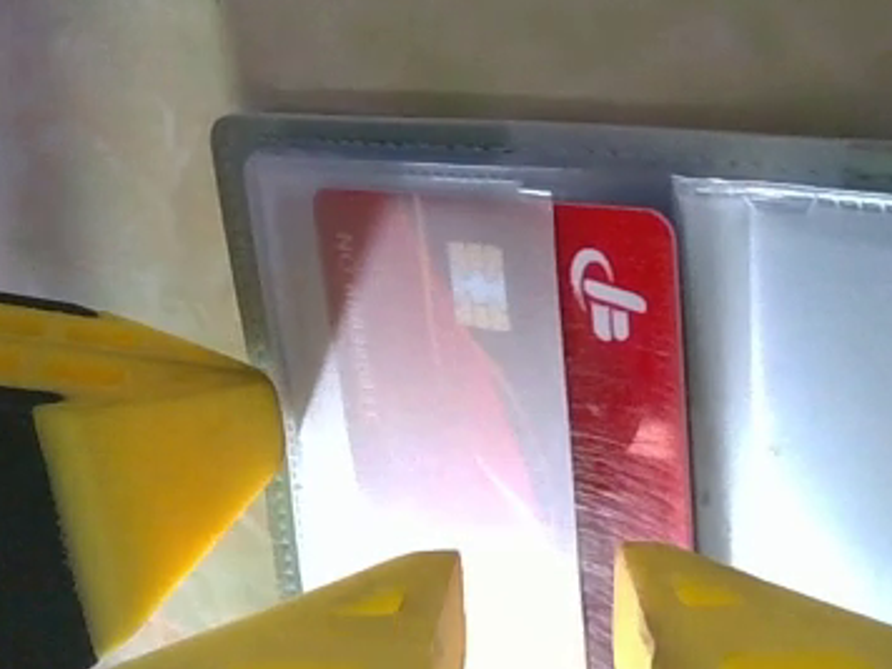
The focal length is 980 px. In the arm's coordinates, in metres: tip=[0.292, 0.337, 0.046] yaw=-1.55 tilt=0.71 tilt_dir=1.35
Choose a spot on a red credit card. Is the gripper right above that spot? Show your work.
Red credit card: at (617, 249)
Going straight down, the gripper lands at: (683, 476)
Gap right in the image ≈ -0.009 m
Gap up in the image ≈ 0.025 m
Image right, in the arm's axes = (cos(yaw), sin(yaw)) = (cos(-1.55), sin(-1.55)) = (0.021, -1.000)
Image up, in the arm's axes = (-sin(yaw), cos(yaw)) = (1.000, 0.021)
Move = gap right * image right + gap up * image up = -0.009 * (0.021, -1.000) + 0.025 * (1.000, 0.021) = (0.025, 0.010) m
Target = tip + move = (0.292, 0.337) + (0.025, 0.010) = (0.317, 0.347) m
Length of the move = sqrt(0.025^2 + 0.010^2) = 0.027 m
Lined up (within 0.02 m)? 0.027 >= 0.02, so no
